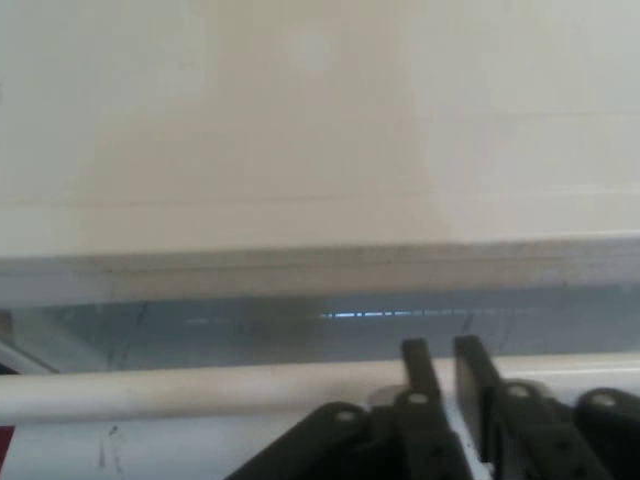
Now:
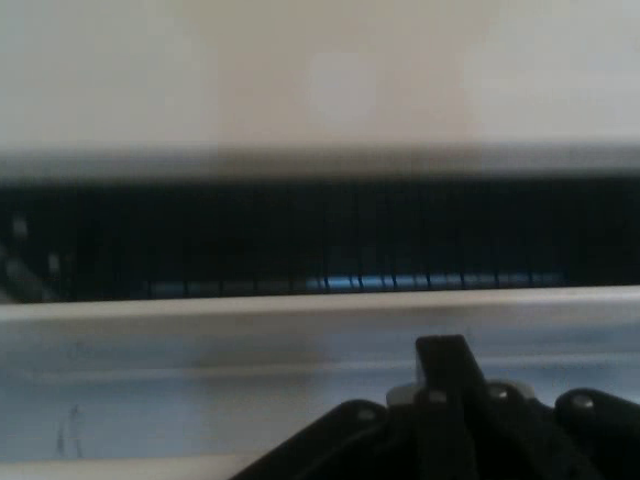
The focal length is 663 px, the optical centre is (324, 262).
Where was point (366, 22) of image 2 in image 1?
[359, 149]
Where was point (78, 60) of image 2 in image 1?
[144, 185]
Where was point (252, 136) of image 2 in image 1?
[274, 242]
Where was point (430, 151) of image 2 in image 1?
[407, 250]
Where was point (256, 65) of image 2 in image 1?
[276, 186]
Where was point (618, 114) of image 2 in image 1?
[549, 221]
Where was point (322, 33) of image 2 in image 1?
[326, 159]
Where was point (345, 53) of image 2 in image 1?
[343, 175]
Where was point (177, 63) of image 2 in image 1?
[217, 185]
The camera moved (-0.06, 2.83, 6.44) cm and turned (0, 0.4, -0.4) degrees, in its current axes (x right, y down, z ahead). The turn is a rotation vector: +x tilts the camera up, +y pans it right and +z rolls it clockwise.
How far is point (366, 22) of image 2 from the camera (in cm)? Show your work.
Same point in image 1: (359, 149)
Lens distortion: small
Corrected for the turn = (359, 149) rotated by (0, -0.4, 0.4) degrees = (355, 149)
Shift in y = 149 − 22 = 127 px
Pixels from centre = 149 − 262 = -113 px
Depth = (focal length × move down − pixels from centre × move ahead) / shift = (663 × 2.83 − (-113) × 6.44) / 127 = (1876.29 − (-727.72)) / 127 = 2604.01 / 127 = 20.5 cm
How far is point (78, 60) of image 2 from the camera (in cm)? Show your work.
Same point in image 1: (144, 185)
Lens distortion: small
Corrected for the turn = (144, 185) rotated by (0, -0.4, 0.4) degrees = (140, 184)
Shift in y = 184 − 60 = 124 px
Pixels from centre = 184 − 262 = -78 px
Depth = (focal length × move down − pixels from centre × move ahead) / shift = (663 × 2.83 − (-78) × 6.44) / 124 = (1876.29 − (-502.32)) / 124 = 2378.61 / 124 = 19.2 cm
